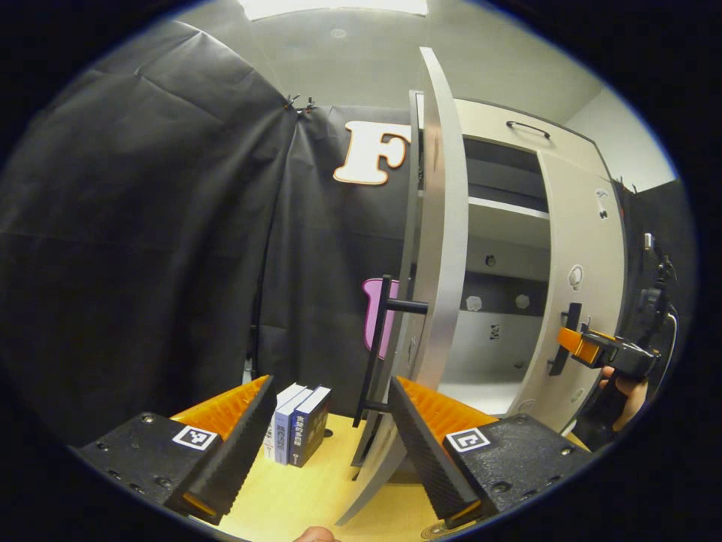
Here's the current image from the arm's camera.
The cabinet at (502, 226) — depth, in cm? Use a full sentence.

In this image, the depth of the cabinet at (502, 226) is roughly 48.2 cm.

The spot at (171, 161) is how far from the camera, in cm? Use a full sentence.

The distance from the camera to the spot at (171, 161) is 29.7 cm.

I need the actual distance from the spot at (171, 161) to the cabinet at (502, 226), not the on-screen one. In cm, please. Use a full sentence.

The straight-line distance between the spot at (171, 161) and the cabinet at (502, 226) is 70.7 cm.

Along the viewing direction, how far away is the spot at (129, 282), in cm? Use a full sentence.

The spot at (129, 282) sits 27.6 cm from the camera.

What's the camera depth reading for the spot at (330, 187), in cm? Use a full sentence.

From the lens, the spot at (330, 187) is about 71.2 cm away.

From this vantage point, how far off is the spot at (507, 215), in cm? Use a full sentence.

Looking through the camera, the spot at (507, 215) is about 41.0 cm away.

Estimate how far from the lens the spot at (374, 427) is. In cm, please. Use a full sentence.

The camera is separated from the spot at (374, 427) by 41.6 cm.

